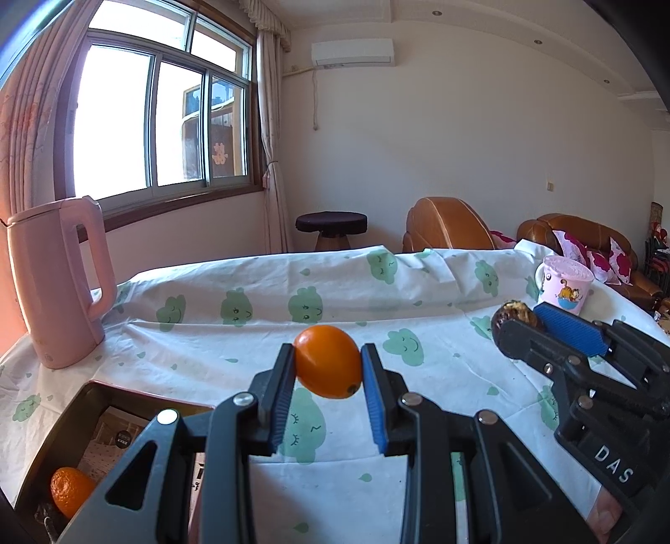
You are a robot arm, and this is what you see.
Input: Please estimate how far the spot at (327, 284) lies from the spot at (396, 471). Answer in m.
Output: Best guess: 0.24m.
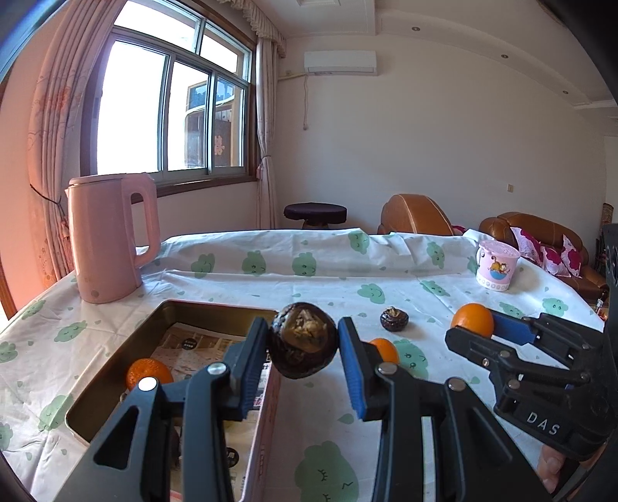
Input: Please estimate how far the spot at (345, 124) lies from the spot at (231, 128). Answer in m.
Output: Best guess: 1.19m.
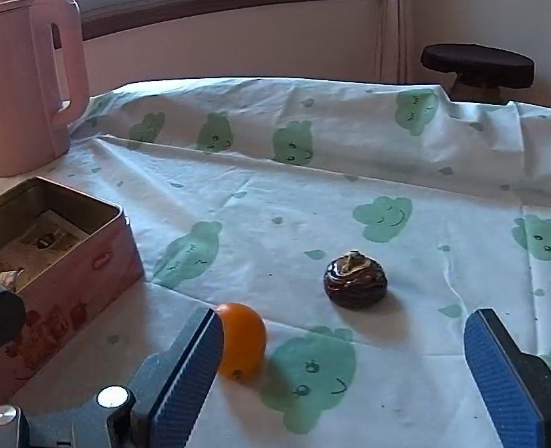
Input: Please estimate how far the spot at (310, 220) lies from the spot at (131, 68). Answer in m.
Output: Best guess: 1.19m.
